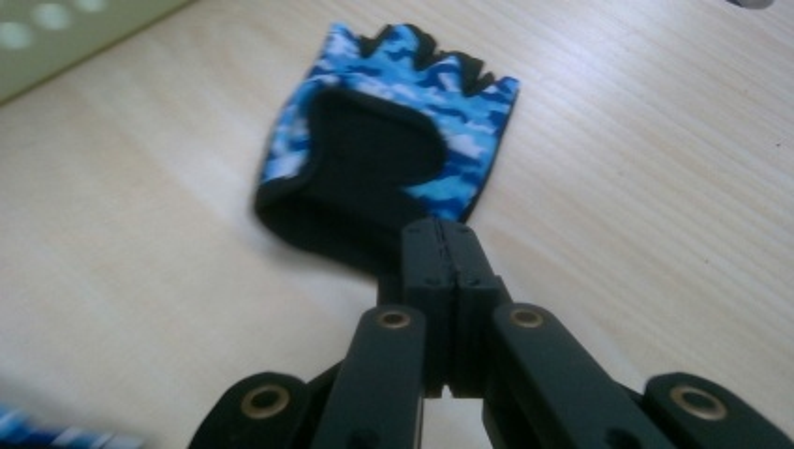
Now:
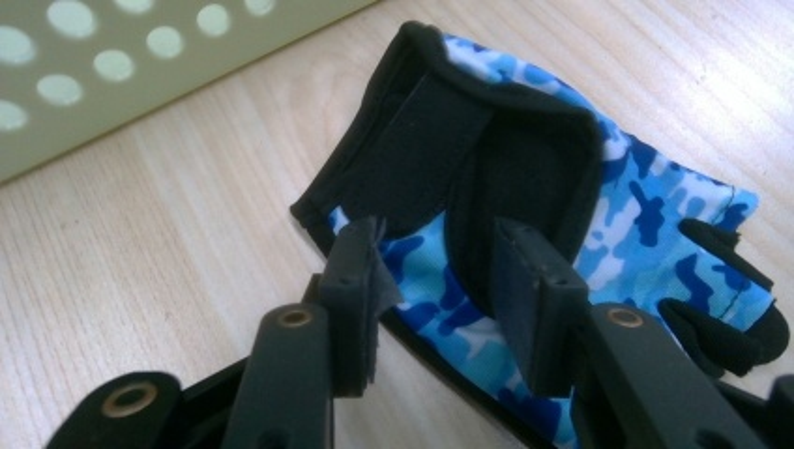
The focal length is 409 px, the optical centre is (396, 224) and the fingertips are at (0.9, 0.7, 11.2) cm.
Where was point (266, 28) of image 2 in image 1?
out of view
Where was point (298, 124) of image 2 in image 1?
[206, 57]
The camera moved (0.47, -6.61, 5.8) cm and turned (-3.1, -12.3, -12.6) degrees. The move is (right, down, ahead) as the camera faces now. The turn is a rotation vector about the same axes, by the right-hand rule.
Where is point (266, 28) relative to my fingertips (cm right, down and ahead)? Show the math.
In image 1: out of view, so can't triangulate
Depth ≈ 13.1 cm
Right of the camera = (x - centre x) × depth / focal length = (266 - 396) × 13.1 / 409 = -4.2 cm
Down from the camera = (y - centre y) × depth / focal length = (28 - 224) × 13.1 / 409 = -6.3 cm
Offset = (right, down, depth) - fingertips = (-4.2, -6.3, 13.1) - (0.9, 0.7, 11.2) = (-5.1, -7.0, 1.9) cm
Between the fingers? no
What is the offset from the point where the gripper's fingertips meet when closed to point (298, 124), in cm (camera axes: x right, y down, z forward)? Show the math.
In image 1: (206, 57)
Lens distortion: small
With the camera's turn undone = (206, 57) rotated by (3.1, 12.3, 12.6) degrees = (341, 15)
Parallax in y = 15 - 124 = -109 px
Pixels from centre = 15 - 224 = -209 px
Depth = (focal length × move down - pixels from centre × move ahead) / parallax = (409 × (-6.61) - (-209) × 5.8) / (-109) = (-2703.49 - (-1212.2)) / (-109) = -1491.29 / (-109) = 13.7 cm
Right of the camera = (x - centre x) × depth / focal length = (298 - 396) × 13.7 / 409 = -3.3 cm
Down from the camera = (y - centre y) × depth / focal length = (124 - 224) × 13.7 / 409 = -3.3 cm
Offset = (right, down, depth) - fingertips = (-3.3, -3.3, 13.7) - (0.9, 0.7, 11.2) = (-4.2, -4.0, 2.5) cm
Between the fingers? no
